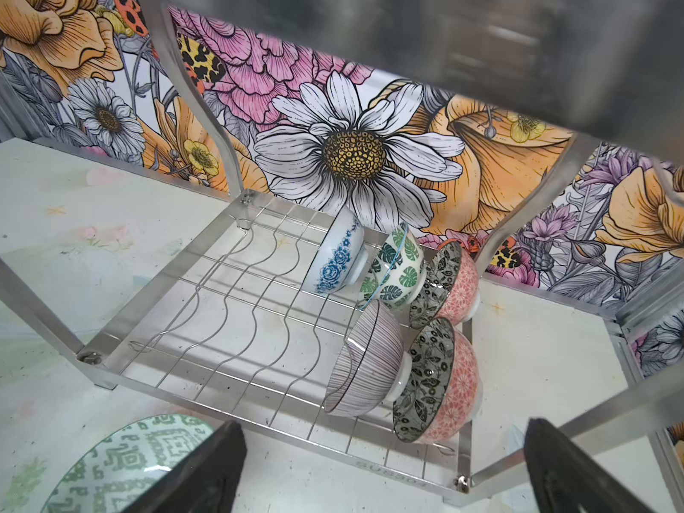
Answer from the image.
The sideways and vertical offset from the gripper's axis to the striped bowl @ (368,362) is 0.01 m to the left and 0.08 m down.
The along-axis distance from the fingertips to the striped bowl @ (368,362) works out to 0.12 m.
